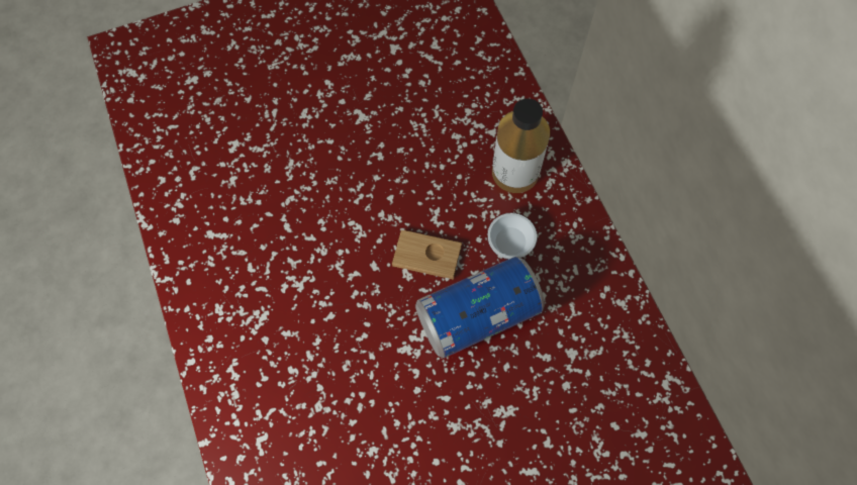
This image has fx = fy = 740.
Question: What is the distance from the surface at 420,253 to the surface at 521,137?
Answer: ~17 centimeters

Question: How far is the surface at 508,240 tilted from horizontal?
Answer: ~0 degrees

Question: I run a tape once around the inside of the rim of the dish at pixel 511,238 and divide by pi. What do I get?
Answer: ~5 centimeters

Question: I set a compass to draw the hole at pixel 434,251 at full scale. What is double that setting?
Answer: ~2 centimeters

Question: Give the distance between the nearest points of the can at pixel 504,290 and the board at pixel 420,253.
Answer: ~2 centimeters

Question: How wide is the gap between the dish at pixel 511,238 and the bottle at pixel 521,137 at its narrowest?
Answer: ~3 centimeters

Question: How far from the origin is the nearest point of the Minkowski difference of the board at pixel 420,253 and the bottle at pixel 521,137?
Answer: ~9 centimeters

